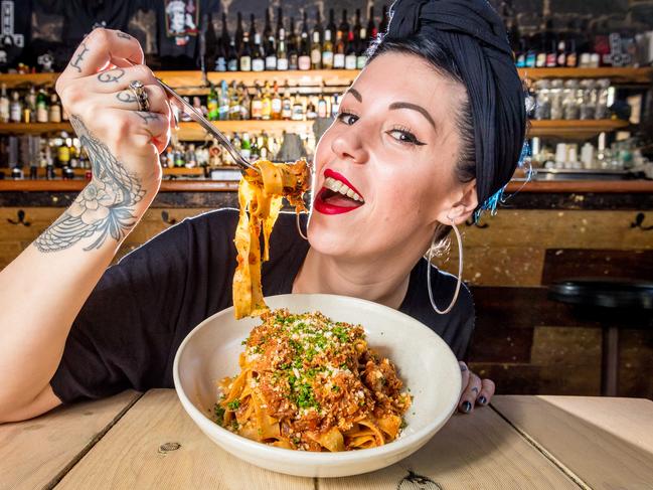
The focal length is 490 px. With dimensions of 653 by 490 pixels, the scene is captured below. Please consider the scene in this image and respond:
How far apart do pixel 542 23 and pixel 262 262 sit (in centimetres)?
583

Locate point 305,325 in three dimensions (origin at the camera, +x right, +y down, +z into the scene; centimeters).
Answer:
(-4, 17, 100)

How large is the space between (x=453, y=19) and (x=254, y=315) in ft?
3.12

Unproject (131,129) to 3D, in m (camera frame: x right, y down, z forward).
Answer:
(-0.35, -0.21, 0.89)

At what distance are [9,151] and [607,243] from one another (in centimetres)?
622

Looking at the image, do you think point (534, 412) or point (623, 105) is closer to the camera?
point (534, 412)

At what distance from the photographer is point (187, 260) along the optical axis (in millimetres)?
1394

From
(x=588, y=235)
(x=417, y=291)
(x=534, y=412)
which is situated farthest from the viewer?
(x=588, y=235)

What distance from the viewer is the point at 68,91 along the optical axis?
0.89m

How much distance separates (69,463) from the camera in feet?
2.57

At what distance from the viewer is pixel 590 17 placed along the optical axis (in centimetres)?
576

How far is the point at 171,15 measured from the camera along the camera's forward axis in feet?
18.2

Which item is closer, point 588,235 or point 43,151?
point 588,235

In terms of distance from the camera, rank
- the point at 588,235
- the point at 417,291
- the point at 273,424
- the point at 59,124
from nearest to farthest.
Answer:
the point at 273,424 < the point at 417,291 < the point at 588,235 < the point at 59,124

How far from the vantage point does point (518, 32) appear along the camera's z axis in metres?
5.76

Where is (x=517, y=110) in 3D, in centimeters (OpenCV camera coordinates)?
(52, -37, 133)

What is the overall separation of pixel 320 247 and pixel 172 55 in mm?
5036

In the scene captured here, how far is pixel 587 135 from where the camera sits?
560 centimetres

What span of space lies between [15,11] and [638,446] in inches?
285

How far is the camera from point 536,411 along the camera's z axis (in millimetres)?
1118

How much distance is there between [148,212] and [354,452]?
9.38 feet

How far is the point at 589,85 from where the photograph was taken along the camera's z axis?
5234mm
